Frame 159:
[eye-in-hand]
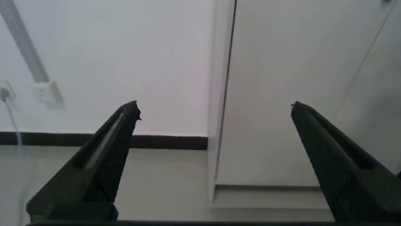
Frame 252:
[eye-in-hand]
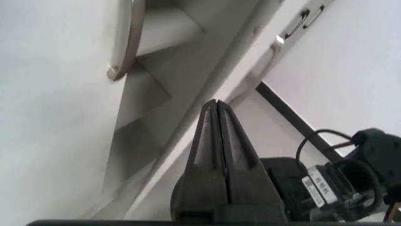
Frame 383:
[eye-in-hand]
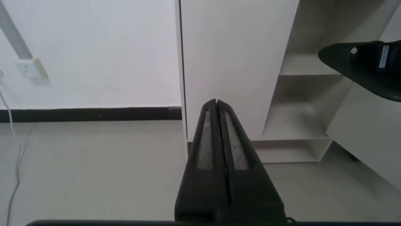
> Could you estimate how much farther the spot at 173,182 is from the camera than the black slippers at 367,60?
32.1 cm.
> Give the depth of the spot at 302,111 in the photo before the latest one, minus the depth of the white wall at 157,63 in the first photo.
56.1 cm.
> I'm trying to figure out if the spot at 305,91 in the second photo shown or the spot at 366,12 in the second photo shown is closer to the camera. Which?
The spot at 366,12 in the second photo shown.
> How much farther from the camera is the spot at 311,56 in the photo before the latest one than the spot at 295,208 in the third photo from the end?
37.4 cm.
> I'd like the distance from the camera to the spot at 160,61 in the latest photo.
63.0 cm.
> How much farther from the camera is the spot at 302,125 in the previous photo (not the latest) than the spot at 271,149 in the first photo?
71.3 cm.
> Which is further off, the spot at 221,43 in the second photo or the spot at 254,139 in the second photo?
The spot at 254,139 in the second photo.
